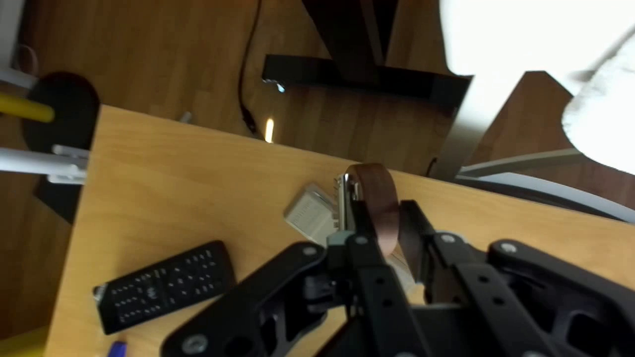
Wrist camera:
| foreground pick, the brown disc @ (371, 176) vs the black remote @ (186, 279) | The brown disc. |
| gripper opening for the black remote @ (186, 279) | 53 mm. |
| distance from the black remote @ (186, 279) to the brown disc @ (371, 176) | 274 mm. |
